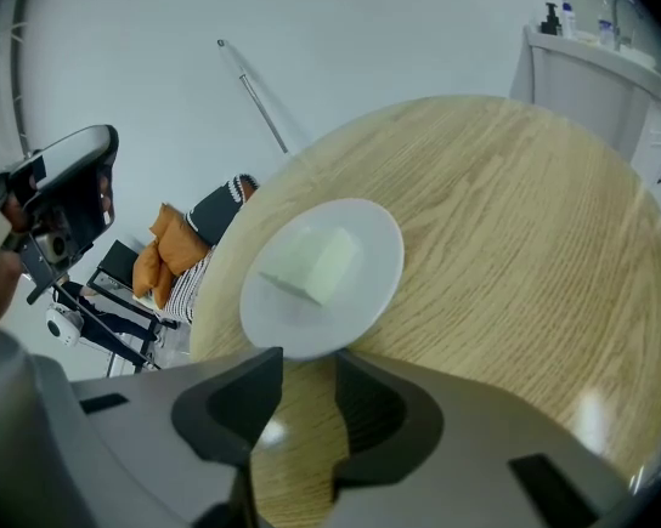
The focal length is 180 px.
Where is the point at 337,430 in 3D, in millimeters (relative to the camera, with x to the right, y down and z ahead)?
(6, 94, 83)

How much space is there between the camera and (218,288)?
0.738ft

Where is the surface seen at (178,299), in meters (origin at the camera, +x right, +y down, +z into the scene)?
(-1.096, 0.263, 1.067)

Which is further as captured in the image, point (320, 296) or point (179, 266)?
point (179, 266)

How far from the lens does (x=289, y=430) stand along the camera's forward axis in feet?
0.303

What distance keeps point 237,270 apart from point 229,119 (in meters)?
0.777

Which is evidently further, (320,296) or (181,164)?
(181,164)

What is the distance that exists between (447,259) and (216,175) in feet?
3.583

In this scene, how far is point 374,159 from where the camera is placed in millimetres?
214

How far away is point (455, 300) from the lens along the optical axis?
9.5cm

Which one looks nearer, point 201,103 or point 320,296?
point 320,296

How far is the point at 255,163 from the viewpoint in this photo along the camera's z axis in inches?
30.57

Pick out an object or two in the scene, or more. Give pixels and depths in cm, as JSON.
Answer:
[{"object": "plate", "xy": [291, 319], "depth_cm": 12.6}, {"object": "food", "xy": [316, 264], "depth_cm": 12.3}]

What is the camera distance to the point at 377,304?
11.7cm

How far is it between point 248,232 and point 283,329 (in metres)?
0.201

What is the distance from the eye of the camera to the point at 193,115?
541 millimetres

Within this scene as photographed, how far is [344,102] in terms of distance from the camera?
1.779ft

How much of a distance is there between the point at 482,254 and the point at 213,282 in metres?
0.306
